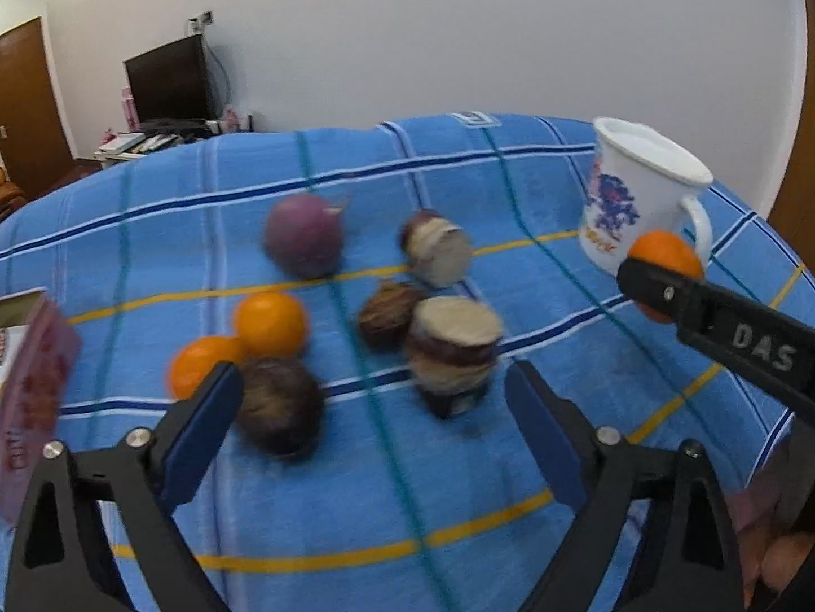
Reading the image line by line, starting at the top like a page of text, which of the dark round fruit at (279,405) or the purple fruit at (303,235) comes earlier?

the purple fruit

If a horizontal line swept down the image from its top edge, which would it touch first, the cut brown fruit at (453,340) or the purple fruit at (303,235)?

the purple fruit

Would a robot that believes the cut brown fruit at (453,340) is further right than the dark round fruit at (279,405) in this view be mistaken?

no

